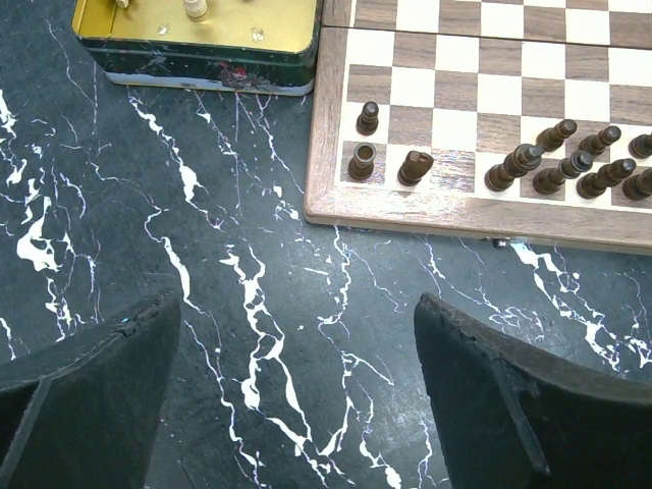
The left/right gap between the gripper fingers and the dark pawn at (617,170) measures 19 centimeters to the right.
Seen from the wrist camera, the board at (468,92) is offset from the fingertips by 12 centimeters to the right.
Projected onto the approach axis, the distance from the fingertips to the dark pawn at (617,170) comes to 12 centimeters.
